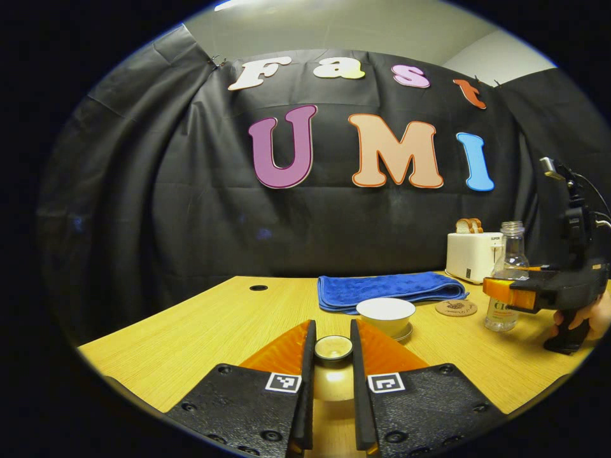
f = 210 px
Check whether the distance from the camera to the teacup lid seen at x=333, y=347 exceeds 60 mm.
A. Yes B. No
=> A.
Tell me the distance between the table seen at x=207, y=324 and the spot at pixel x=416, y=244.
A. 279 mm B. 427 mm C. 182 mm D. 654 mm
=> D.
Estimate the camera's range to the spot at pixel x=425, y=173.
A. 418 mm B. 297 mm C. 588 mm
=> C.
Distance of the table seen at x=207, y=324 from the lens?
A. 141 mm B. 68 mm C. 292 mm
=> C.
